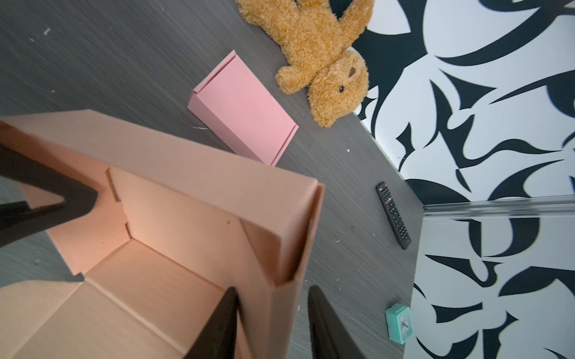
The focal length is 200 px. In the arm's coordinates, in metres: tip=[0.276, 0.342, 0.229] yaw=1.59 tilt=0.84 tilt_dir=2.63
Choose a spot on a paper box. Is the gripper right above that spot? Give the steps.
Paper box: at (154, 266)
Where the gripper would land: (272, 296)
Gap right in the image ≈ -0.048 m
Gap up in the image ≈ 0.003 m
Image right, in the arm's axes = (cos(yaw), sin(yaw)) = (cos(1.59), sin(1.59)) = (-0.019, 1.000)
Image up, in the arm's axes = (-sin(yaw), cos(yaw)) = (-1.000, -0.019)
Move = gap right * image right + gap up * image up = -0.048 * (-0.019, 1.000) + 0.003 * (-1.000, -0.019) = (-0.002, -0.048) m
Goal = tip + move = (0.276, 0.342) + (-0.002, -0.048) = (0.274, 0.294) m
Distance to move = sqrt((-0.002)^2 + (-0.048)^2) = 0.048 m
Lined up (within 0.02 m)? 0.048 >= 0.02, so no
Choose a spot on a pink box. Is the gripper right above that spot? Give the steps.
Pink box: at (232, 102)
Where the gripper would land: (272, 296)
Gap right in the image ≈ 0.029 m (measured in the arm's xy plane; from this camera angle, the point appears left of the landing spot)
Gap up in the image ≈ 0.203 m
Image right, in the arm's axes = (cos(yaw), sin(yaw)) = (cos(1.59), sin(1.59)) = (-0.019, 1.000)
Image up, in the arm's axes = (-sin(yaw), cos(yaw)) = (-1.000, -0.019)
Move = gap right * image right + gap up * image up = 0.029 * (-0.019, 1.000) + 0.203 * (-1.000, -0.019) = (-0.204, 0.025) m
Goal = tip + move = (0.276, 0.342) + (-0.204, 0.025) = (0.072, 0.367) m
Distance to move = sqrt((-0.204)^2 + 0.025^2) = 0.206 m
Lined up (within 0.02 m)? 0.206 >= 0.02, so no
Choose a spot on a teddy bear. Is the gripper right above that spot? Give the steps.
Teddy bear: at (314, 38)
Where the gripper would land: (272, 296)
Gap right in the image ≈ 0.171 m
Gap up in the image ≈ 0.362 m
Image right, in the arm's axes = (cos(yaw), sin(yaw)) = (cos(1.59), sin(1.59)) = (-0.019, 1.000)
Image up, in the arm's axes = (-sin(yaw), cos(yaw)) = (-1.000, -0.019)
Move = gap right * image right + gap up * image up = 0.171 * (-0.019, 1.000) + 0.362 * (-1.000, -0.019) = (-0.365, 0.164) m
Goal = tip + move = (0.276, 0.342) + (-0.365, 0.164) = (-0.089, 0.506) m
Distance to move = sqrt((-0.365)^2 + 0.164^2) = 0.400 m
Lined up (within 0.02 m)? 0.400 >= 0.02, so no
